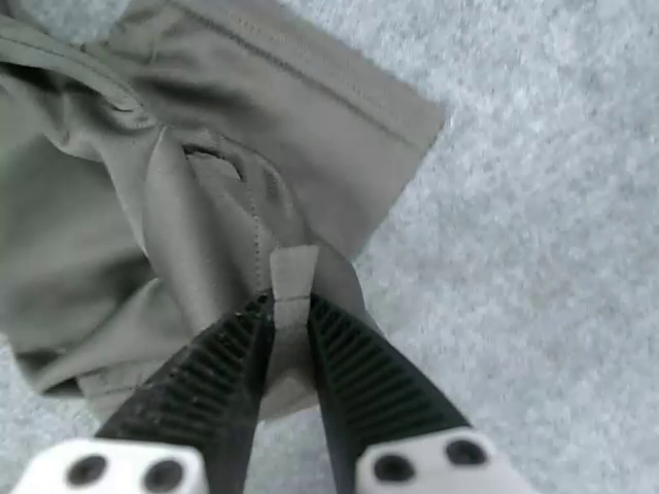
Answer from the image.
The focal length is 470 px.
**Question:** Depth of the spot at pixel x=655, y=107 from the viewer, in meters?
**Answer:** From the lens, the spot at pixel x=655, y=107 is about 0.196m away.

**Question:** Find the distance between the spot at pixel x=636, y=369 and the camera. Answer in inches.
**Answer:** The range from the camera to the spot at pixel x=636, y=369 is 9.6in.

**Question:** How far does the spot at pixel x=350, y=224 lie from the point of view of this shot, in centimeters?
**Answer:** The distance between the lens and the spot at pixel x=350, y=224 is 20.7cm.

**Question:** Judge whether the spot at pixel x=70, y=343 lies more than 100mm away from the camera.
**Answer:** Yes.

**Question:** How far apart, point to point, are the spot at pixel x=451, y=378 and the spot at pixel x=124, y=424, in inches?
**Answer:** Going straight from the spot at pixel x=451, y=378 to the spot at pixel x=124, y=424 covers 7.5in.

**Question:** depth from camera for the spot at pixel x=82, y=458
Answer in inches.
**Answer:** The range from the camera to the spot at pixel x=82, y=458 is 2.9in.

